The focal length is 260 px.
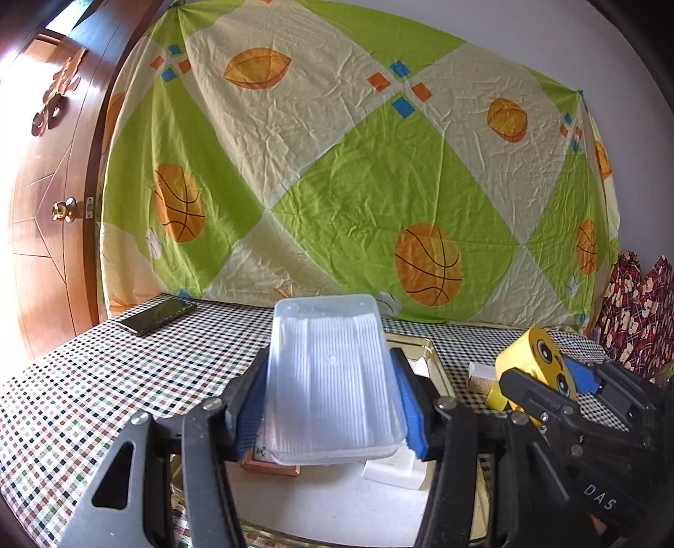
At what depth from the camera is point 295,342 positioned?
0.362 ft

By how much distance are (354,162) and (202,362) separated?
0.398 metres

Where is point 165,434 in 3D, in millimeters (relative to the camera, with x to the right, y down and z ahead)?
(-55, 49, 63)

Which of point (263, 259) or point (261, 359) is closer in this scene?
point (261, 359)

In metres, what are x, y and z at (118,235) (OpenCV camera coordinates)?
(-0.480, -0.119, 0.431)

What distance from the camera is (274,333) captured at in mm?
113

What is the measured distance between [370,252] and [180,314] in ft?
1.201

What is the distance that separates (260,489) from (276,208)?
0.429 meters

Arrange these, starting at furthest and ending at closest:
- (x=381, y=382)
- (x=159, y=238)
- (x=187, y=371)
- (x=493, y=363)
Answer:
1. (x=159, y=238)
2. (x=493, y=363)
3. (x=187, y=371)
4. (x=381, y=382)

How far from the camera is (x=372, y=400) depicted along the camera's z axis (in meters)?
0.091

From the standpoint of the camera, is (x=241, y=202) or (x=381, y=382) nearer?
(x=381, y=382)

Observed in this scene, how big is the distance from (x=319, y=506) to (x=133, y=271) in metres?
0.604

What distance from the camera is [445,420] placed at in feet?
0.223

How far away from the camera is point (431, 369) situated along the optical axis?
0.284 m

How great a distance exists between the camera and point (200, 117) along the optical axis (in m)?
0.394

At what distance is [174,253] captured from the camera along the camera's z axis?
1.486 ft

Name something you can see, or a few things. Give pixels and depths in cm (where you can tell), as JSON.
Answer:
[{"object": "clear plastic box", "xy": [333, 380]}, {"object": "gold tray", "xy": [430, 358], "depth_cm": 30.4}]

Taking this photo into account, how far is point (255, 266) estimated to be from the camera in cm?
48.3
